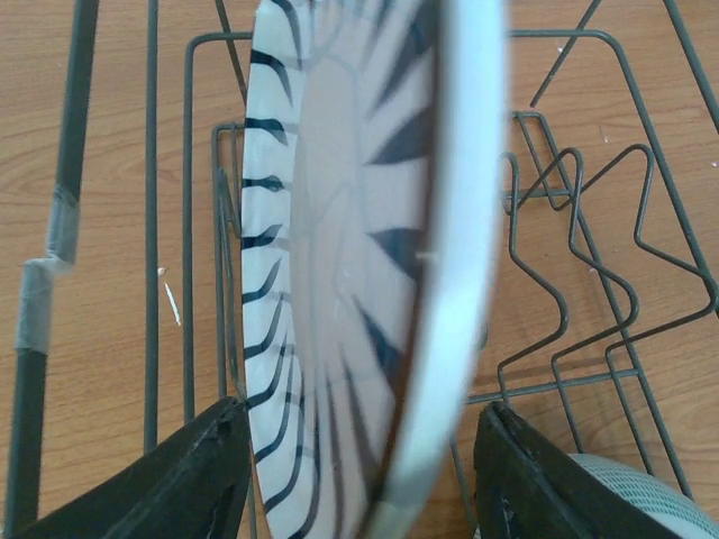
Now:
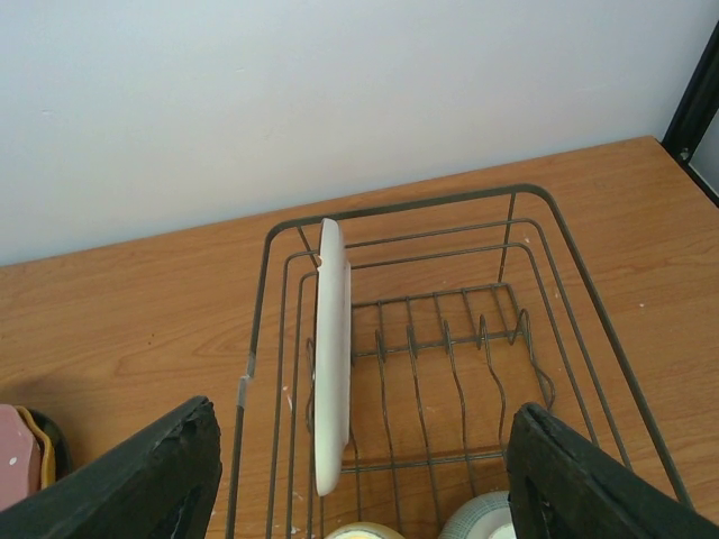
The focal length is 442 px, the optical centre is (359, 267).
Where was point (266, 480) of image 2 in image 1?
[133, 447]
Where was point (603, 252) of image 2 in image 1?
[663, 82]
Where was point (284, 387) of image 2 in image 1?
[160, 269]
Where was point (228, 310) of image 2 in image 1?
[27, 112]
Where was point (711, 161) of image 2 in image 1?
out of view
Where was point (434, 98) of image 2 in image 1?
out of view
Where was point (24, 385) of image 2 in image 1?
out of view
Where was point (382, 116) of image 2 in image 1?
out of view
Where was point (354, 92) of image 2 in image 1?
out of view
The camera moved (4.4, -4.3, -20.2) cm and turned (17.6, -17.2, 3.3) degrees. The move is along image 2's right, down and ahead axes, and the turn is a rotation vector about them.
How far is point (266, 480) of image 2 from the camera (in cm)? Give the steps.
Match in image 1: (133, 447)
Lens distortion: small
With the camera's turn undone = (133, 447) rotated by (-17.6, 17.2, -3.3) degrees = (271, 614)
Disparity in y = 614 - 480 = 134 px
Pixels from centre = 614 - 267 = 347 px
Depth = (focal length * move down - pixels from centre * move ahead) / disparity = (442 * (-4.3) - 347 * (-20.2)) / 134 = (-1900.6 - (-7009.4)) / 134 = 5108.8 / 134 = 38.1 cm
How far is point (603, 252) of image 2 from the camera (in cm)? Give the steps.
Match in image 1: (663, 82)
Lens distortion: small
With the camera's turn undone = (663, 82) rotated by (-17.6, 17.2, -3.3) degrees = (858, 173)
Disparity in x = 858 - 603 = 255 px
Pixels from centre = 858 - 359 = 499 px
Depth = (focal length * move right - pixels from centre * move ahead) / disparity = (442 * 4.4 - 499 * (-20.2)) / 255 = (1944.8 - (-10079.8)) / 255 = 12024.6 / 255 = 47.2 cm
